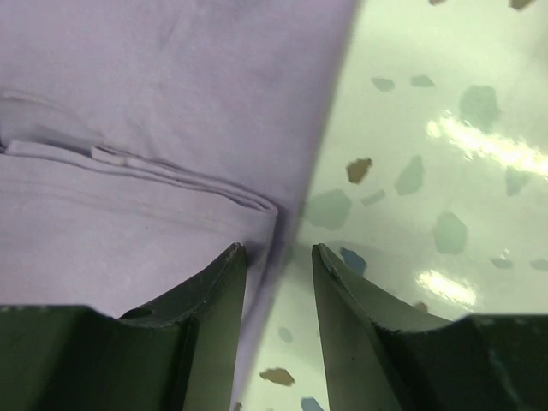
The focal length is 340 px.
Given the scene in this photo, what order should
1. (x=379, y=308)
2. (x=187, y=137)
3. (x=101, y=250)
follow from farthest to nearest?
(x=101, y=250) > (x=187, y=137) > (x=379, y=308)

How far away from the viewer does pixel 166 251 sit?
17.6 cm

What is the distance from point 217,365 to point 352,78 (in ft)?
0.38

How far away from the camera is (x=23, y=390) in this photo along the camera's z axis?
29mm

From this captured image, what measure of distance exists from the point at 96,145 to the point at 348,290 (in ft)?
0.49

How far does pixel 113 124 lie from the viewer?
0.17 metres

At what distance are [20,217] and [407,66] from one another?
0.21 meters

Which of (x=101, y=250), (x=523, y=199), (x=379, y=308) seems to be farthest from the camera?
(x=101, y=250)

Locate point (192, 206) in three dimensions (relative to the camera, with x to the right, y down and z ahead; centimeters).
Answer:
(-4.3, -0.2, 16.5)

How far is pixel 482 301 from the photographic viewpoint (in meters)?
0.14

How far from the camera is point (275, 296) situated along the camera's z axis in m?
0.17

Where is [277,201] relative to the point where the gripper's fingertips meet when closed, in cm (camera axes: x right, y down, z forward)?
(0.0, -2.2, 0.6)

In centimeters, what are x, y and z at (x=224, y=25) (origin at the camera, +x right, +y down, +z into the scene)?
(-2.4, -7.8, 14.1)

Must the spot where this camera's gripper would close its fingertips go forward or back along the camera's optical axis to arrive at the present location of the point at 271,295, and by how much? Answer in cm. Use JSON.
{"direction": "forward", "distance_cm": 2.3}

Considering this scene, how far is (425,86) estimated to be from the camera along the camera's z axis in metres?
0.13

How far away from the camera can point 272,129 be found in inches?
5.77

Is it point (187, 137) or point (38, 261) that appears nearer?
point (187, 137)

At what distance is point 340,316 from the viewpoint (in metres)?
0.09

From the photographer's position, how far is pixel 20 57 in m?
0.17

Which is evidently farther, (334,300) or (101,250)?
(101,250)

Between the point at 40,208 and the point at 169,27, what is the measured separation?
12.1 centimetres

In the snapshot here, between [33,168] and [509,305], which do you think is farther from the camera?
[33,168]

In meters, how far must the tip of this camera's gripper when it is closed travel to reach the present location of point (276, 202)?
0.02

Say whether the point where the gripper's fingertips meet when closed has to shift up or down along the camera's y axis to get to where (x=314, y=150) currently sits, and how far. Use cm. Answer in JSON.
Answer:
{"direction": "up", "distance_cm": 4.4}

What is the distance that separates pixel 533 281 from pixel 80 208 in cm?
21.7

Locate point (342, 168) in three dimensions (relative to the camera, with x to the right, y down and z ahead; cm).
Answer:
(2.6, -1.8, 14.6)

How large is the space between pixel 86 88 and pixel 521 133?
0.19m
